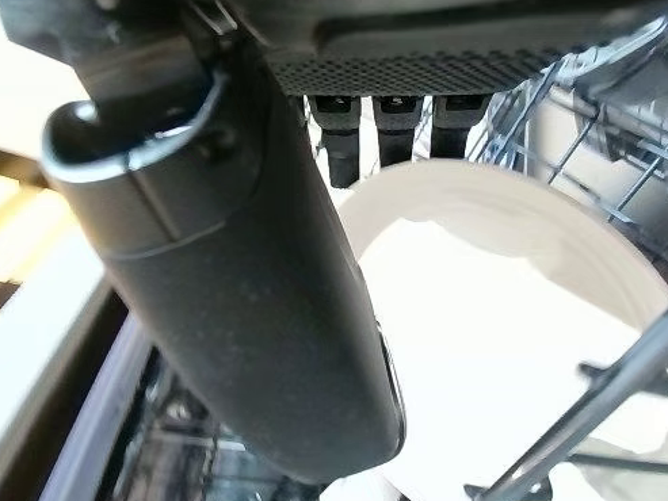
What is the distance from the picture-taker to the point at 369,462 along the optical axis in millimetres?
97

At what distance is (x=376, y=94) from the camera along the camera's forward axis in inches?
3.49

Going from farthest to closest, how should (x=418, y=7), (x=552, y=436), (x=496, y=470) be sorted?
(x=496, y=470)
(x=552, y=436)
(x=418, y=7)

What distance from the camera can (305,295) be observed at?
2.69 inches

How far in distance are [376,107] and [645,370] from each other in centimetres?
11.4

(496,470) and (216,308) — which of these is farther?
(496,470)

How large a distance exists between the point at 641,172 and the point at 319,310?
326 mm

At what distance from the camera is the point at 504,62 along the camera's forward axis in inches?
2.51

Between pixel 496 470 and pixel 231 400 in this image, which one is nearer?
pixel 231 400

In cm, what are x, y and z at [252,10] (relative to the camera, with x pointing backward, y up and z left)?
(-5.2, 3.0, 1.0)

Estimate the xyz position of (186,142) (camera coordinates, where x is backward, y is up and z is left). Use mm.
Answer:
(-51, 13, 18)

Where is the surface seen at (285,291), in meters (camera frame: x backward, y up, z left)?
(-0.066, -0.007, 0.008)

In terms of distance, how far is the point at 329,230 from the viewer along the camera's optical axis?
2.74 inches

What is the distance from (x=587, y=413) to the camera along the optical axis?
0.376ft

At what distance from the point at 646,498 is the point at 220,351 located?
187mm

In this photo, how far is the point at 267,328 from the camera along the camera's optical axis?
0.226ft

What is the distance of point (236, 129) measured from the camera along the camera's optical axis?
5.4 cm

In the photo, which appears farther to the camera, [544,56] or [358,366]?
[358,366]

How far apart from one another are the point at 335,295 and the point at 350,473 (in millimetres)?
52

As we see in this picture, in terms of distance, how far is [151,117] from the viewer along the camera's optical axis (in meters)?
0.052

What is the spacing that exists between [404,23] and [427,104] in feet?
0.462

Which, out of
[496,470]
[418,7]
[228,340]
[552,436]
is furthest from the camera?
[496,470]
